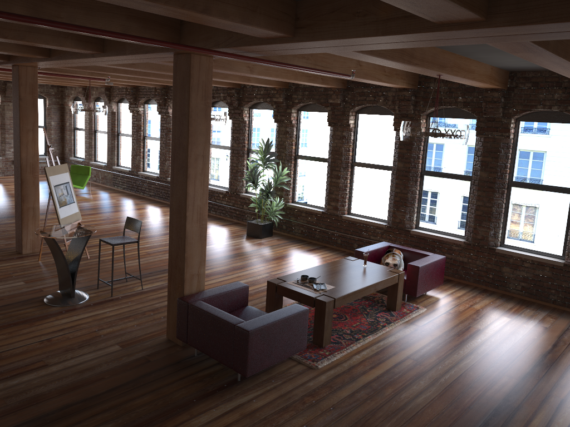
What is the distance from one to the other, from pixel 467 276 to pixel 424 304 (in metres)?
1.48

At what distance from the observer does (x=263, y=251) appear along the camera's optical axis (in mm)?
9304

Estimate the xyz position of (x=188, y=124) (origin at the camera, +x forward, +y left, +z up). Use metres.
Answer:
(4.97, 0.97, 0.66)

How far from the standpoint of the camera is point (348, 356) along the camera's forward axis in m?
5.31

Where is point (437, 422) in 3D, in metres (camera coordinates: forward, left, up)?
(4.23, -1.31, -1.99)

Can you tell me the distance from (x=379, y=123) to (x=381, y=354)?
193 inches

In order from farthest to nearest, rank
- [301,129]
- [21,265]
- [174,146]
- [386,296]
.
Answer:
1. [301,129]
2. [21,265]
3. [386,296]
4. [174,146]

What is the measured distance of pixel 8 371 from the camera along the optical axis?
4622 millimetres

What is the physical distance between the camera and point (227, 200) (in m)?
11.9

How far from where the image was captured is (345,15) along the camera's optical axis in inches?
137

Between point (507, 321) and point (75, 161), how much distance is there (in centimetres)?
1496

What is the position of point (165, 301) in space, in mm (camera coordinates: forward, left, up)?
(6564, 1597, -1470)

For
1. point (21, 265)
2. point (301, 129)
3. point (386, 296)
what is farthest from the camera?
point (301, 129)

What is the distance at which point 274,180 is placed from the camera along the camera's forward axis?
398 inches

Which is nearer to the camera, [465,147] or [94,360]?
[94,360]

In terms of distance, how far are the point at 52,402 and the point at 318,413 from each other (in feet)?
7.44

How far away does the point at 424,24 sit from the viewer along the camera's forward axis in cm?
309

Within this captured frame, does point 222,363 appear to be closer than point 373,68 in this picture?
Yes

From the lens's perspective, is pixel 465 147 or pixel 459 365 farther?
pixel 465 147

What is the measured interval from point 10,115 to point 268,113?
33.2ft

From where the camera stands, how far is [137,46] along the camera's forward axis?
5.25m

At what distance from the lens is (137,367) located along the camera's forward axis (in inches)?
190

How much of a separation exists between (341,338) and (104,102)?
12.3 m
